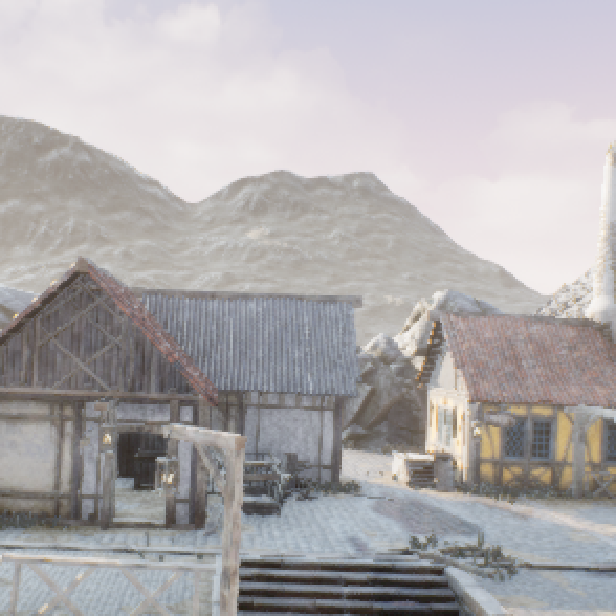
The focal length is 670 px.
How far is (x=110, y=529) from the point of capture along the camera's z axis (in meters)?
14.6

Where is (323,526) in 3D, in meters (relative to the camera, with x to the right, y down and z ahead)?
(0.30, 5.38, 16.20)

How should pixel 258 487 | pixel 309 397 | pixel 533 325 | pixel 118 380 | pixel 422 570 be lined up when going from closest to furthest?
pixel 422 570 < pixel 118 380 < pixel 258 487 < pixel 309 397 < pixel 533 325

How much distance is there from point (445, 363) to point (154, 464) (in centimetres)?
1114

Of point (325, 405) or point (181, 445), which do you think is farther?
point (325, 405)

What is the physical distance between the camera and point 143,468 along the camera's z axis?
18863mm

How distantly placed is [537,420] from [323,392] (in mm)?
7265

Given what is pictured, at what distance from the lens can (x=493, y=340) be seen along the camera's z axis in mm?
23616

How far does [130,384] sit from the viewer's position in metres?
14.8

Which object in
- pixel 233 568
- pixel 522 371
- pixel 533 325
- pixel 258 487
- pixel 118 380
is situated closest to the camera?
pixel 233 568

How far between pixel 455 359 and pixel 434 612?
1081cm

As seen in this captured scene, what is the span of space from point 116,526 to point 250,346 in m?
7.70

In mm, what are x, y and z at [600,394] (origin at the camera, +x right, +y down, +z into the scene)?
(9216, 2895, 22540)

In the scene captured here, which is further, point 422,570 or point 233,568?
point 422,570

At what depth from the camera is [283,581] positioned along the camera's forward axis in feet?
42.8

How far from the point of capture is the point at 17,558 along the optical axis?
29.1ft

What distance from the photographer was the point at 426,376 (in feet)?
85.4

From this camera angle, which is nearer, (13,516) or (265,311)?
(13,516)

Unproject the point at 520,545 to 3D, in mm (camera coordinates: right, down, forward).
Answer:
(4802, 5549, 15848)

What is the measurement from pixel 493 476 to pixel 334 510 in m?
6.53

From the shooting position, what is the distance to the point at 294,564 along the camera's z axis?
13.3m

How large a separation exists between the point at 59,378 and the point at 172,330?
671 centimetres

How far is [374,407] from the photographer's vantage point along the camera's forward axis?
100ft
